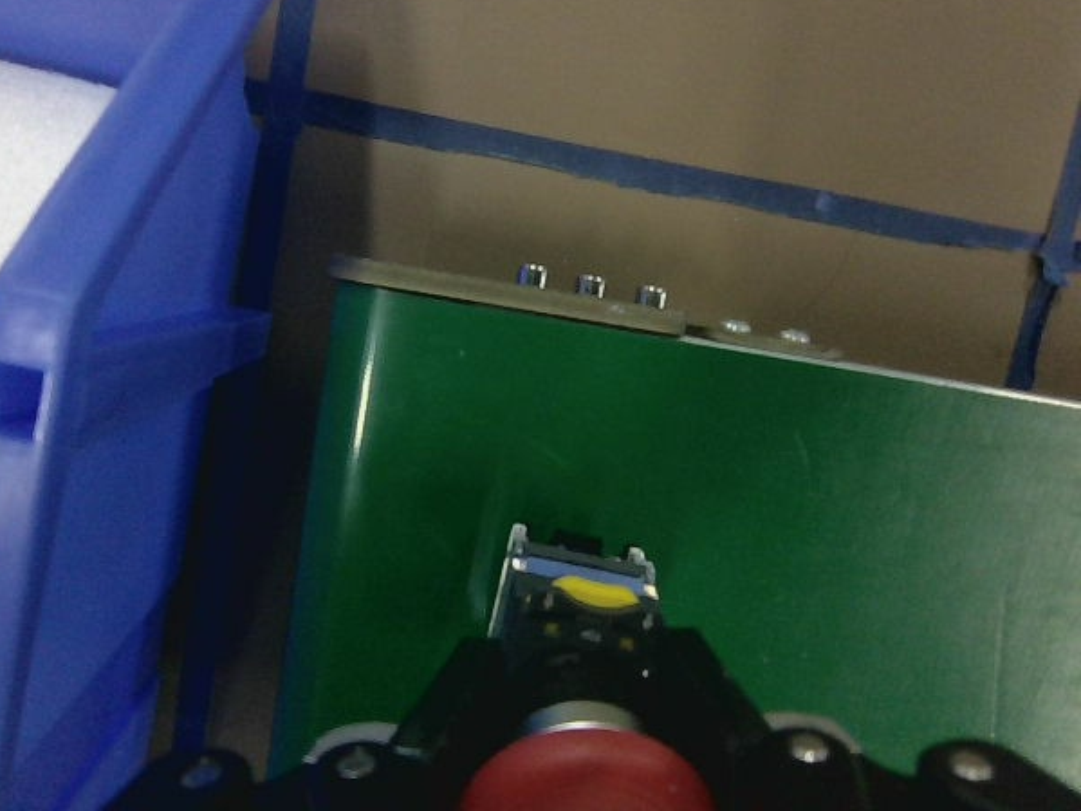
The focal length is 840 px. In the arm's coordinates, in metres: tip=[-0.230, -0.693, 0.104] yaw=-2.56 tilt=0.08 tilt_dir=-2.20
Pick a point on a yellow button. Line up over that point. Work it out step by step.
Yellow button: at (601, 595)
Where the gripper would land: (524, 534)
Gap right in the image: about 0.005 m
Gap up in the image: about 0.017 m, ignoring height (the point only appears below the landing spot because of the viewpoint)
Image right, in the arm's axes = (cos(yaw), sin(yaw)) = (cos(-2.56), sin(-2.56)) = (-0.836, -0.549)
Image up, in the arm's axes = (-sin(yaw), cos(yaw)) = (0.549, -0.836)
Move = gap right * image right + gap up * image up = 0.005 * (-0.836, -0.549) + 0.017 * (0.549, -0.836) = (0.005, -0.017) m
Goal = tip + move = (-0.230, -0.693) + (0.005, -0.017) = (-0.225, -0.710) m
Distance to move = sqrt(0.005^2 + (-0.017)^2) = 0.018 m
Lined up before moving (within 0.02 m)? 0.018 < 0.02, so yes
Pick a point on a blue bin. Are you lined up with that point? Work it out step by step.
Blue bin: at (112, 327)
Where the gripper would land: (524, 534)
Gap right in the image: about -0.082 m
Gap up in the image: about 0.070 m
Image right, in the arm's axes = (cos(yaw), sin(yaw)) = (cos(-2.56), sin(-2.56)) = (-0.836, -0.549)
Image up, in the arm's axes = (-sin(yaw), cos(yaw)) = (0.549, -0.836)
Move = gap right * image right + gap up * image up = -0.082 * (-0.836, -0.549) + 0.070 * (0.549, -0.836) = (0.107, -0.014) m
Goal = tip + move = (-0.230, -0.693) + (0.107, -0.014) = (-0.123, -0.707) m
Distance to move = sqrt(0.107^2 + (-0.014)^2) = 0.108 m
Lined up (within 0.02 m)? 0.108 >= 0.02, so no
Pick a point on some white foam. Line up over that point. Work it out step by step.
White foam: at (8, 125)
Where the gripper would land: (524, 534)
Gap right in the image: about -0.133 m
Gap up in the image: about 0.121 m
Image right, in the arm's axes = (cos(yaw), sin(yaw)) = (cos(-2.56), sin(-2.56)) = (-0.836, -0.549)
Image up, in the arm's axes = (-sin(yaw), cos(yaw)) = (0.549, -0.836)
Move = gap right * image right + gap up * image up = -0.133 * (-0.836, -0.549) + 0.121 * (0.549, -0.836) = (0.178, -0.028) m
Goal = tip + move = (-0.230, -0.693) + (0.178, -0.028) = (-0.052, -0.721) m
Distance to move = sqrt(0.178^2 + (-0.028)^2) = 0.180 m
Lined up before moving (within 0.02 m)? 0.180 >= 0.02, so no
